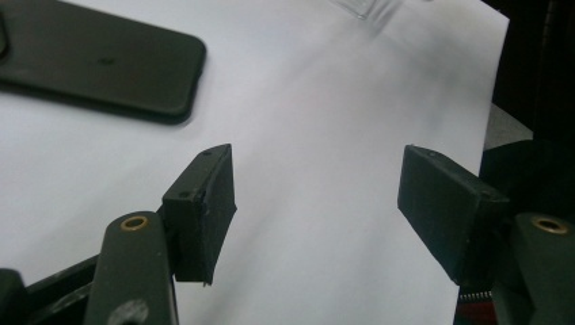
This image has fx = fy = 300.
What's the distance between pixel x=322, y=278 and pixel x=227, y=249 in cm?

~5.4 centimetres

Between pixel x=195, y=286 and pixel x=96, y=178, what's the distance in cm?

~7.7 centimetres

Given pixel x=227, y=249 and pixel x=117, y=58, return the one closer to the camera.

Pixel x=227, y=249

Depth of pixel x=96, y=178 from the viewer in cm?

~15.3 centimetres

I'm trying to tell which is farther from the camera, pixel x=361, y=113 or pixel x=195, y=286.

Pixel x=361, y=113

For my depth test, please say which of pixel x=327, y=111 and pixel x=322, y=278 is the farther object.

Pixel x=327, y=111

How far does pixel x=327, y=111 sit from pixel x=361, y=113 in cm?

~3.1 centimetres

